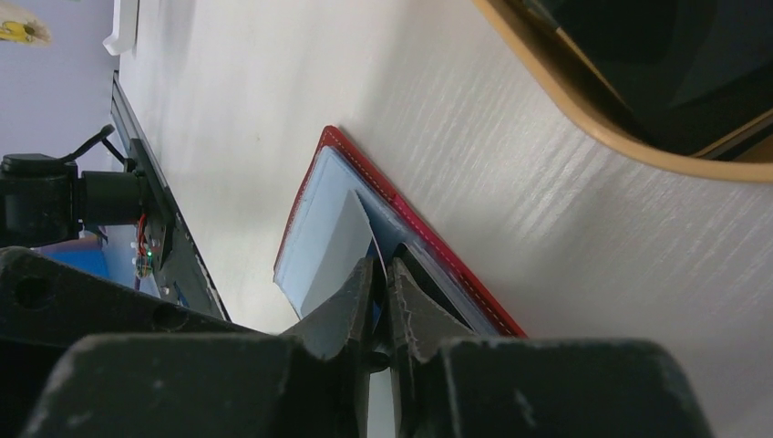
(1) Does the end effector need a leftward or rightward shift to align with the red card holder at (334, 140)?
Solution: left
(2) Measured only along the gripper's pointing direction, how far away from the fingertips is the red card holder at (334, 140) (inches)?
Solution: 2.7 in
